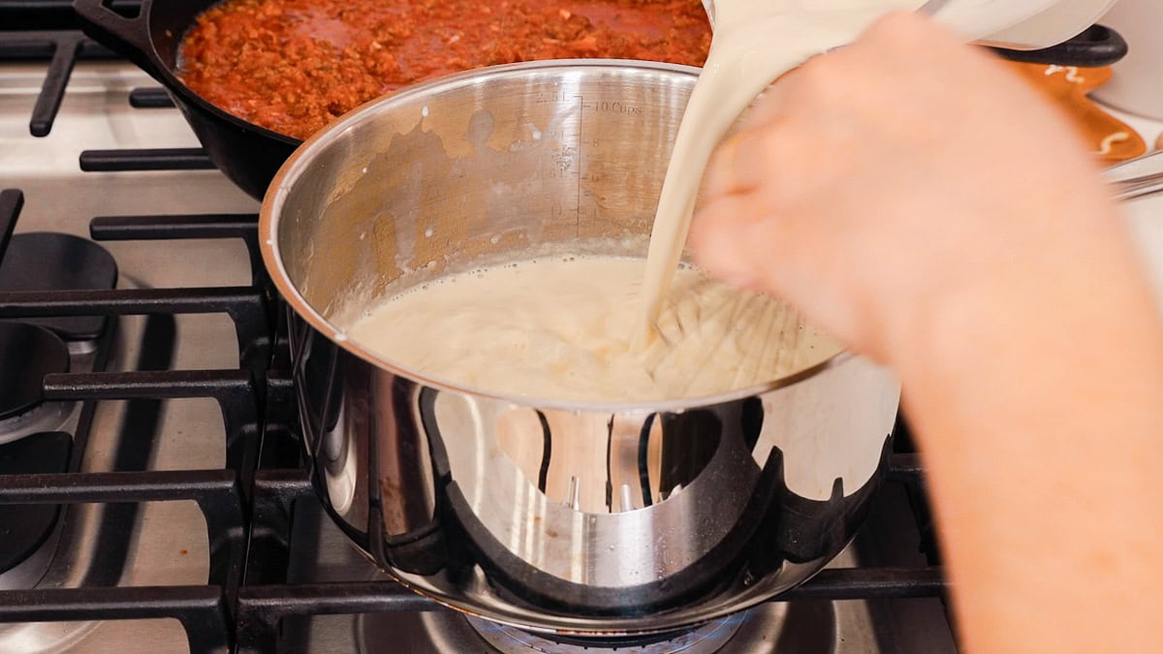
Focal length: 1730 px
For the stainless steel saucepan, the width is 21.0 centimetres.
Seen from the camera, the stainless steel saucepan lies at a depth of 53.5 centimetres.
